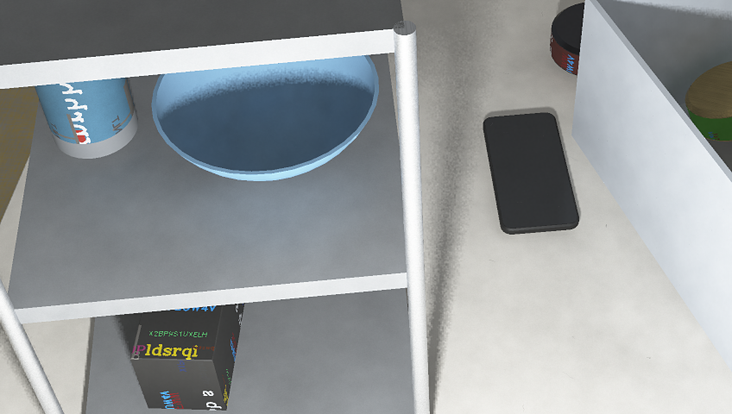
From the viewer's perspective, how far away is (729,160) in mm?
1100

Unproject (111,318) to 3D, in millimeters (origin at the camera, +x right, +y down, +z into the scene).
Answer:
(-216, 95, 1005)

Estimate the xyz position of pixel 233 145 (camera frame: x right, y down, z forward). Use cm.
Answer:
(-9.4, -4.4, 84.1)

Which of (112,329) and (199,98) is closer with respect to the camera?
(199,98)

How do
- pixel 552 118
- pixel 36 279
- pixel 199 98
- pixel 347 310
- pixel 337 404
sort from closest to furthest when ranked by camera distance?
pixel 36 279
pixel 199 98
pixel 337 404
pixel 347 310
pixel 552 118

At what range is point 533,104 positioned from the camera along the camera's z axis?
116.9 centimetres

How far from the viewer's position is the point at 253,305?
1.005 m

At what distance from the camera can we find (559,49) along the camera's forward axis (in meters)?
1.182

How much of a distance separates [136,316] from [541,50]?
19.80 inches

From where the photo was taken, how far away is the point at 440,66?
121.3 cm

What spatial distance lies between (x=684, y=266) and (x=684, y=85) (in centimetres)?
23.1

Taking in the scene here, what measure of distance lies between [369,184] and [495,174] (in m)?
0.308

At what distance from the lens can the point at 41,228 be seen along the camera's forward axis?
2.642ft

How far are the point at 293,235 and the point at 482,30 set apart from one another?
0.531 metres

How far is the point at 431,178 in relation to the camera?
3.648ft

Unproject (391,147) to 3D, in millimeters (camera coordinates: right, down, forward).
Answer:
(18, -42, 836)

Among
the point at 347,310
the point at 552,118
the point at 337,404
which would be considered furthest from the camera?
the point at 552,118

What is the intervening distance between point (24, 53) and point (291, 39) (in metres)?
0.139

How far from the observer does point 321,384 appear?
94.9cm

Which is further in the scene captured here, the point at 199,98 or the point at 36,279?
the point at 199,98

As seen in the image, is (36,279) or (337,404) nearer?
(36,279)

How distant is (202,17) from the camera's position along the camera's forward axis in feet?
2.049

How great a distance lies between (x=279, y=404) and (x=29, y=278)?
0.813 ft
